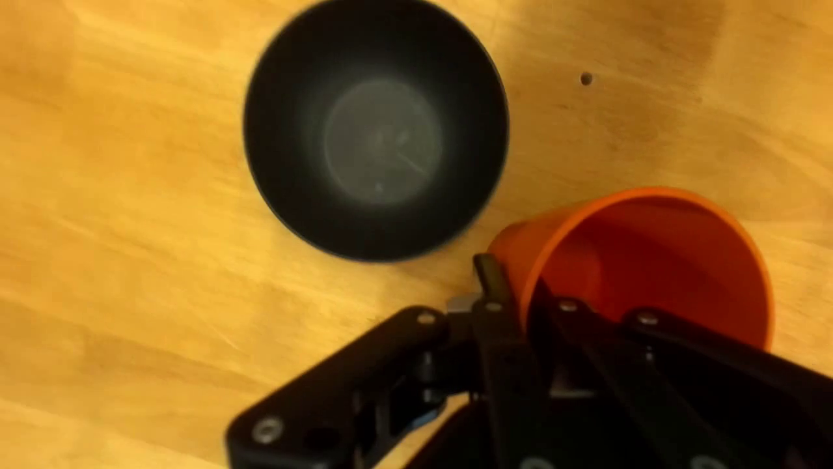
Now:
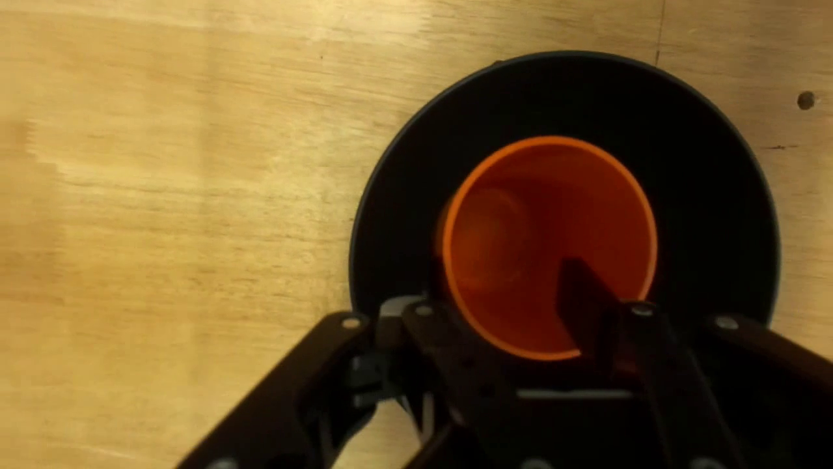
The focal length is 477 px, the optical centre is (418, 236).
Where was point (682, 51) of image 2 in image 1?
[512, 28]
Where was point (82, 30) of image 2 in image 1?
out of view
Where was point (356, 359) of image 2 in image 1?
on the gripper
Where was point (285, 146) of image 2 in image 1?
[236, 34]
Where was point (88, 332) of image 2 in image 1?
[73, 133]
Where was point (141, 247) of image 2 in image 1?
[123, 82]
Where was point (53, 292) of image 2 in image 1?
[55, 100]
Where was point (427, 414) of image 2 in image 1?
on the gripper
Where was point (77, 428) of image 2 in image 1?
[50, 200]
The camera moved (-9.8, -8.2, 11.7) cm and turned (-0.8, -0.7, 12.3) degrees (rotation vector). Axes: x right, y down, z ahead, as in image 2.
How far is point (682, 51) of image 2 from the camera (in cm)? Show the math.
Match in image 1: (512, 28)
Lens distortion: small
Corrected for the turn = (512, 28) rotated by (0.8, 0.7, -12.3) degrees = (471, 4)
Parallax in x = 471 − 682 = -211 px
Pixels from centre = 471 − 418 = 53 px
Depth = (focal length × move right − pixels from centre × move ahead) / parallax = (477 × (-9.8) − 53 × 11.7) / (-211) = (-4674.6 − 620.1) / (-211) = -5294.7 / (-211) = 25.1 cm
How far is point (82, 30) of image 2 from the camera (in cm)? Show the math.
Match in image 1: out of view, so can't triangulate
Estimated depth ≈ 25.7 cm
